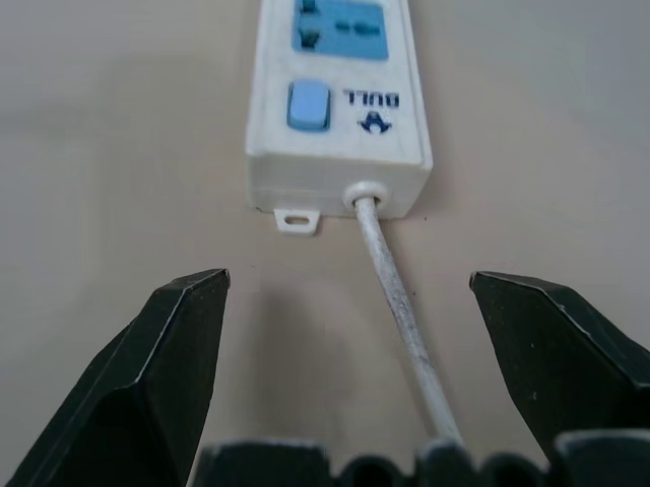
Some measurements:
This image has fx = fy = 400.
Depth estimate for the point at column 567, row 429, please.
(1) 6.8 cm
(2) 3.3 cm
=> (1)
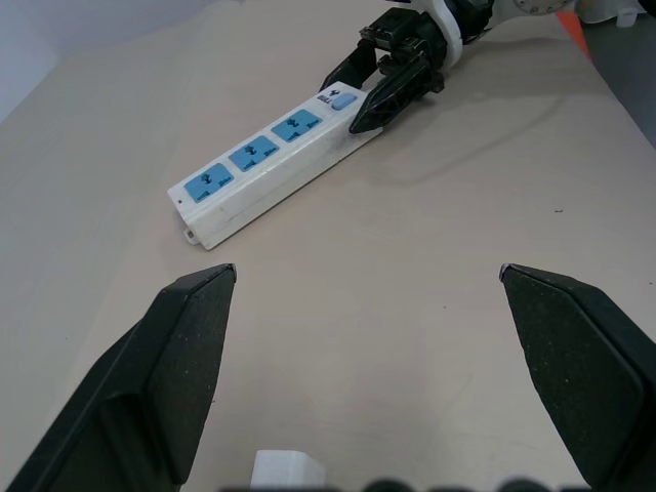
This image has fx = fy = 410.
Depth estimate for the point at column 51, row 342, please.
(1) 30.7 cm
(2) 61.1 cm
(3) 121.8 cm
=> (1)
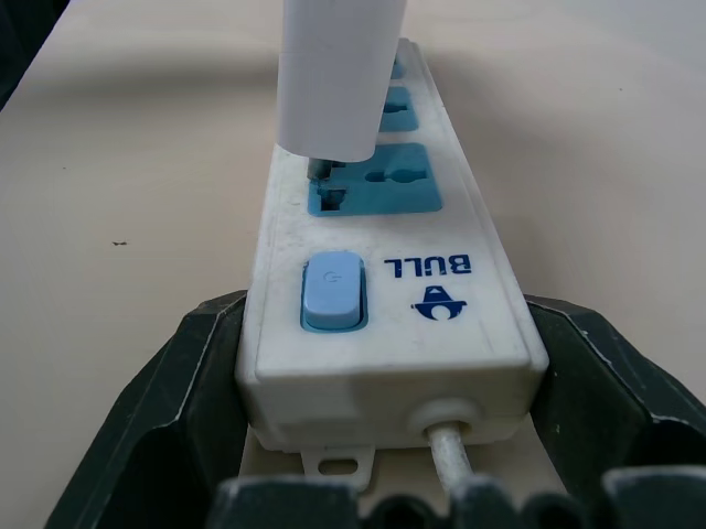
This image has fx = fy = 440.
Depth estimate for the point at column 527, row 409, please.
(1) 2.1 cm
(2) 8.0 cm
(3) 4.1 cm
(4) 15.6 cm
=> (2)
